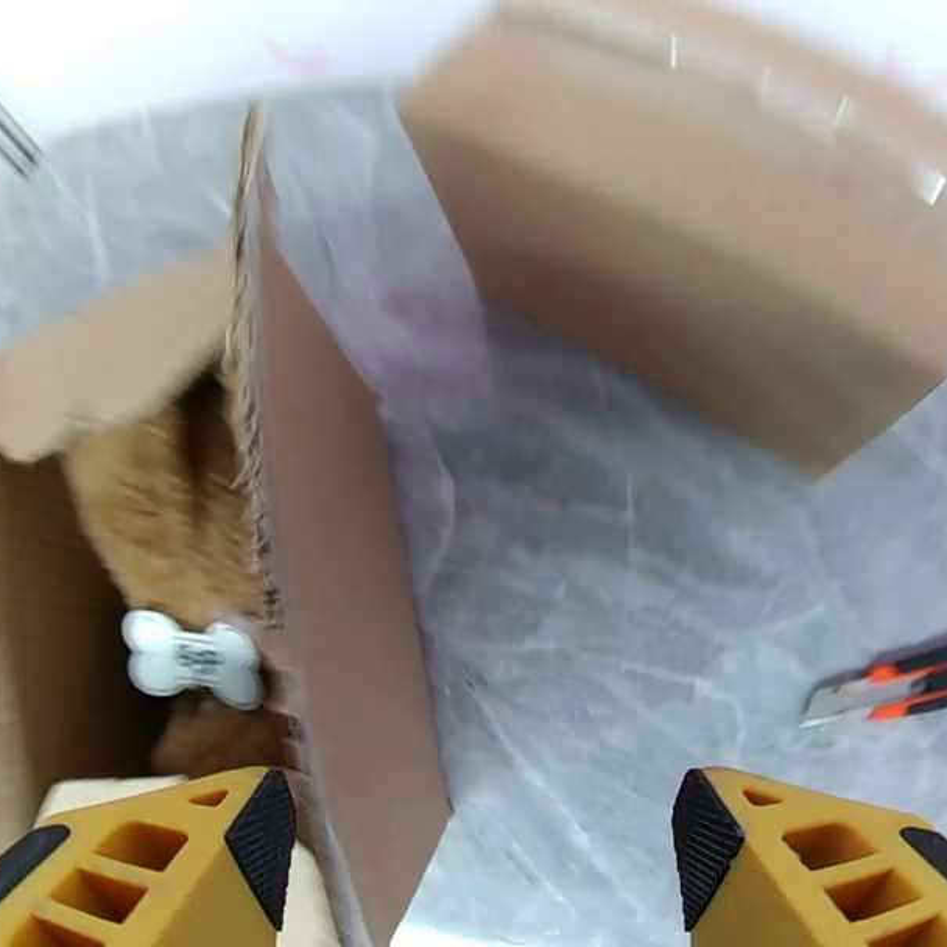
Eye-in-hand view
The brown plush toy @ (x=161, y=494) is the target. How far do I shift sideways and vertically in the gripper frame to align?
Left: 118 mm and down: 23 mm.
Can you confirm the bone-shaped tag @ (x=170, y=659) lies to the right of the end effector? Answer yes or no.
No.
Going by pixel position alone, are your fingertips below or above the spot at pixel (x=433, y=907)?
Above.
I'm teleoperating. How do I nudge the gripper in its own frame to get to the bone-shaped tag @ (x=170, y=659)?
Left: 115 mm, down: 74 mm and forward: 102 mm.
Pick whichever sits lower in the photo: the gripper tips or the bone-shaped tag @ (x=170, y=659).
The gripper tips.
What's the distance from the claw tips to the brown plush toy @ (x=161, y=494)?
181 mm.
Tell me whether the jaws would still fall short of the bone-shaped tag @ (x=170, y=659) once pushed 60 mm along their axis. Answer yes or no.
Yes.
